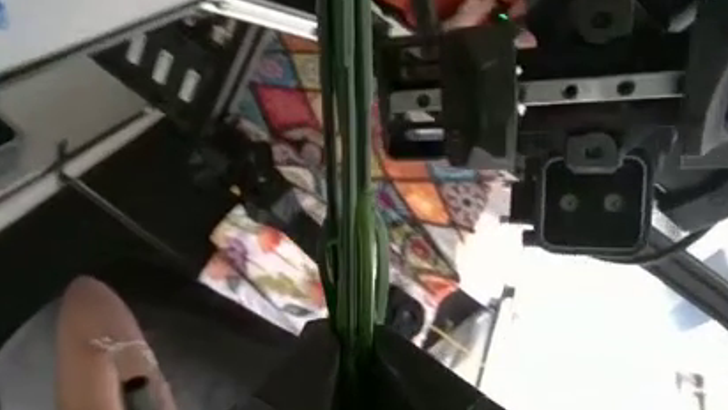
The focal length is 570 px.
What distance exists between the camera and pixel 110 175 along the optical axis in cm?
254.1

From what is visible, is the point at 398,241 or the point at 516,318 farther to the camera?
the point at 516,318

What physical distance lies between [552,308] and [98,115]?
2.75 metres

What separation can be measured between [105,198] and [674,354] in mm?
3017

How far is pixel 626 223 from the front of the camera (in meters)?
0.27

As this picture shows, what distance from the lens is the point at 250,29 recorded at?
0.70 m

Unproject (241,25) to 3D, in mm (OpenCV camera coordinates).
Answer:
(-149, -213, 689)

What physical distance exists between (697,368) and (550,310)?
31.19 inches

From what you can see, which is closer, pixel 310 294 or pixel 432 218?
pixel 310 294

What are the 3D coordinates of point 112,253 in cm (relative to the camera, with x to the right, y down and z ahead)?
(-105.4, 20.0, 227.9)

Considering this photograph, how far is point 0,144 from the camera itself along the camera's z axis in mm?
308

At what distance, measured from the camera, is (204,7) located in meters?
0.57

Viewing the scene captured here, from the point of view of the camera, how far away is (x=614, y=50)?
0.24 metres

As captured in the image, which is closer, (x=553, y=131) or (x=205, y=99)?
(x=553, y=131)

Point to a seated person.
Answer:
[110,391]

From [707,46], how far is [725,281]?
1.772 ft

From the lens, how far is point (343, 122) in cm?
10.9

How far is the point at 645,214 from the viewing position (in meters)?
0.26
